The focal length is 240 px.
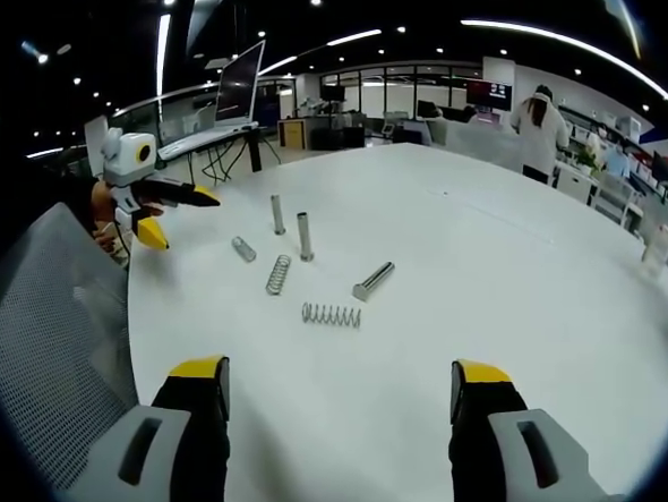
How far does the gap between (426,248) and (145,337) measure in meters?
0.349

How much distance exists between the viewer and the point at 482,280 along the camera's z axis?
23.7cm

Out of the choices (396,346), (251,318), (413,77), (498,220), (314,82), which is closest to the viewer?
(396,346)

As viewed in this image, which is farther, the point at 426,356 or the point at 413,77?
the point at 413,77

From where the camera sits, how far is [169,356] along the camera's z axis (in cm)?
16.7

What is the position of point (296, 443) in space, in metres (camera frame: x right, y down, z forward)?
(-0.025, 0.123, 0.116)

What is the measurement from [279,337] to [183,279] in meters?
0.163

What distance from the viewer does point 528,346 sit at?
0.155 meters

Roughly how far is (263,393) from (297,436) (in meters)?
0.042

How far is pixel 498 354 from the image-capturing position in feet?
0.514

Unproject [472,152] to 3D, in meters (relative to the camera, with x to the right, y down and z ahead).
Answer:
(0.798, -0.575, 1.133)

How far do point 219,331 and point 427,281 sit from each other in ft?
0.711

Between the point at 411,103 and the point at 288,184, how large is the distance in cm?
558.2

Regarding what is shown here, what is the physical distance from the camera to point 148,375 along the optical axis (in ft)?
0.477

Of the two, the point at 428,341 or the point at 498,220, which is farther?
the point at 498,220

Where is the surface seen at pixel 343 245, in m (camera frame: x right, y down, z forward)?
(0.012, -0.007, 0.309)

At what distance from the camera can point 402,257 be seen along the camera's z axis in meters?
0.281

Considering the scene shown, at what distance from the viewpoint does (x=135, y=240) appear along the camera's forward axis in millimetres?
363

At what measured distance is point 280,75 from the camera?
16.105 feet

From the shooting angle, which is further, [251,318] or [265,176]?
[265,176]

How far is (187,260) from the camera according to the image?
11.66 inches

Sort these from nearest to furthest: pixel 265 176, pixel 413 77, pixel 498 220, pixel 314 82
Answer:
1. pixel 498 220
2. pixel 265 176
3. pixel 413 77
4. pixel 314 82

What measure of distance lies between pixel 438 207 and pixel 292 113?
5887 mm
